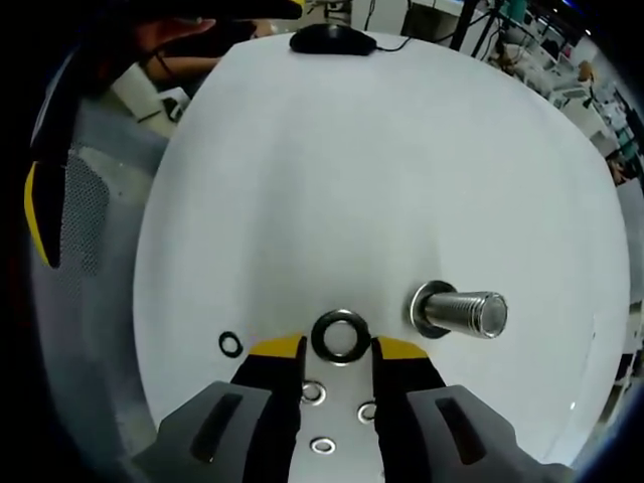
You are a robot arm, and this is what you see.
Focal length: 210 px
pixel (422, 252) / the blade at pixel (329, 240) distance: no blade visible
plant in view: no
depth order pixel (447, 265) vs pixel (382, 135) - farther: pixel (382, 135)
